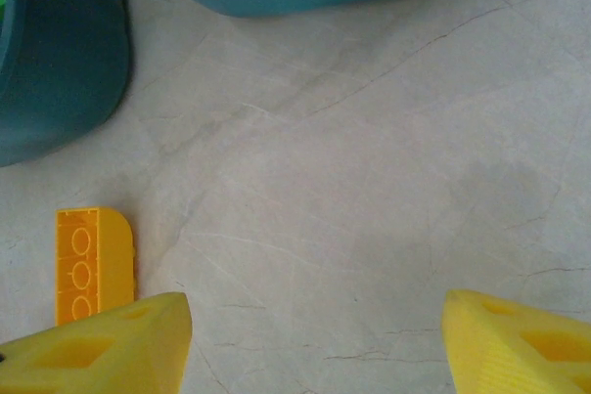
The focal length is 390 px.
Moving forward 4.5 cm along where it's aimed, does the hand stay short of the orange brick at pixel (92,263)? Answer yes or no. yes
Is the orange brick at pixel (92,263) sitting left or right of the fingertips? left
